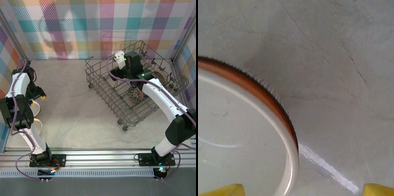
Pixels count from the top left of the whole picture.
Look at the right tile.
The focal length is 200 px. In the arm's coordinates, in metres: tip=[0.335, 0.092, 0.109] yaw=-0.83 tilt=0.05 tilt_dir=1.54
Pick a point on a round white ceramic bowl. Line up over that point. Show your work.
Round white ceramic bowl: at (213, 138)
Going straight down, the gripper lands at: (305, 117)
Offset right in the picture ≈ -0.072 m
Offset up in the picture ≈ -0.006 m
Picture right, in the arm's axes = (cos(yaw), sin(yaw)) = (cos(-0.83), sin(-0.83)) = (0.675, -0.738)
Picture up, in the arm's axes = (-sin(yaw), cos(yaw)) = (0.738, 0.675)
Move = offset right * picture right + offset up * picture up = -0.072 * (0.675, -0.738) + (-0.006) * (0.738, 0.675) = (-0.053, 0.049) m
Goal = tip + move = (0.335, 0.092) + (-0.053, 0.049) = (0.282, 0.141) m
Length of the move = sqrt((-0.053)^2 + 0.049^2) = 0.072 m
Lined up before moving (within 0.02 m)? 0.072 >= 0.02, so no
